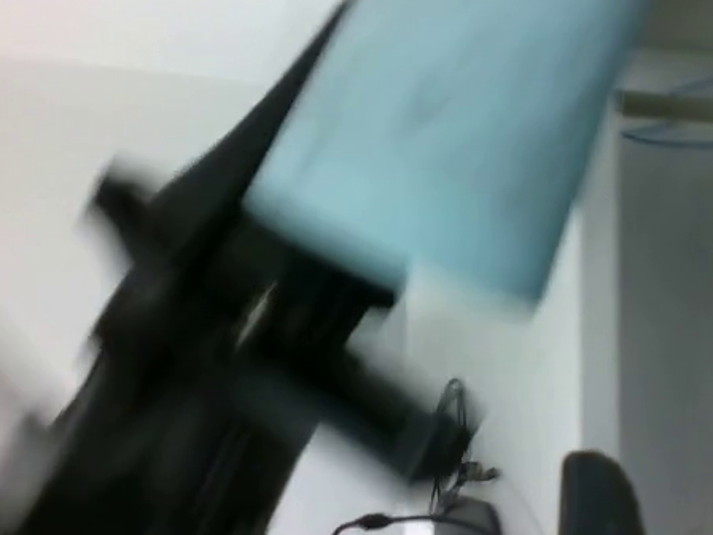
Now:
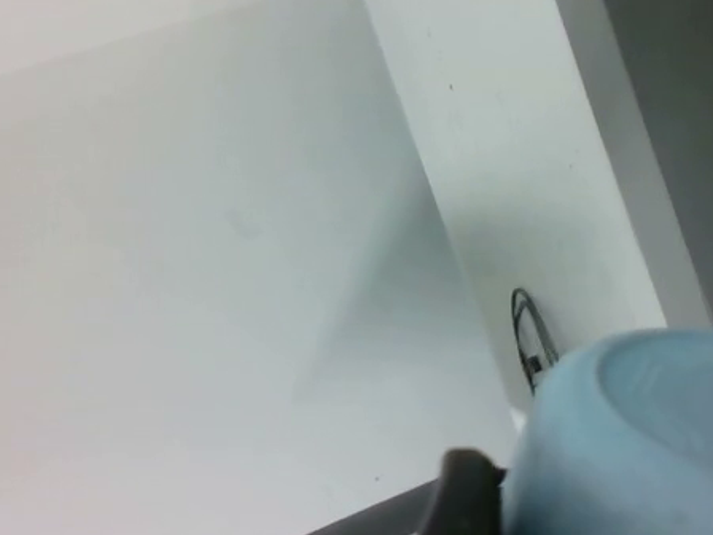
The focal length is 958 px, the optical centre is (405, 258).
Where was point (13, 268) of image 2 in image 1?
[3, 216]
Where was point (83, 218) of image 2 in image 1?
[82, 196]
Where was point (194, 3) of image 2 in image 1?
[251, 53]
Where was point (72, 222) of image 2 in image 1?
[72, 196]
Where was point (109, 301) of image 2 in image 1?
[74, 276]
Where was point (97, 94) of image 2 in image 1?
[138, 98]
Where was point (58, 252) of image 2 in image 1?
[48, 217]
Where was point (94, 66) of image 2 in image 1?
[145, 75]
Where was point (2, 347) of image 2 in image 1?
out of view
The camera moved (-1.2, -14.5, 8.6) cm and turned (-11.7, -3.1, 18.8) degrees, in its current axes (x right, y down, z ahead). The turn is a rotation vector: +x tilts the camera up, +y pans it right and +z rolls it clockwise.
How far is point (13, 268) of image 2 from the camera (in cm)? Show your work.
Same point in image 1: (3, 216)
Lens distortion: small
With the camera's turn undone = (3, 216) rotated by (11.7, 3.1, -18.8) degrees = (32, 147)
Parallax in y = 147 - 268 = -121 px
Pixels from centre = 147 - 258 = -111 px
Depth = (focal length * move down - pixels from centre * move ahead) / parallax = (958 * (-14.5) - (-111) * 8.6) / (-121) = (-13891 - (-954.6)) / (-121) = -12936.4 / (-121) = 106.9 cm
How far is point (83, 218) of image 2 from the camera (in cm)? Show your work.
Same point in image 1: (82, 196)
Lens distortion: small
With the camera's turn undone = (82, 196) rotated by (11.7, 3.1, -18.8) degrees = (97, 102)
Parallax in y = 102 - 218 = -116 px
Pixels from centre = 102 - 258 = -156 px
Depth = (focal length * move down - pixels from centre * move ahead) / parallax = (958 * (-14.5) - (-156) * 8.6) / (-116) = (-13891 - (-1341.6)) / (-116) = -12549.4 / (-116) = 108.2 cm
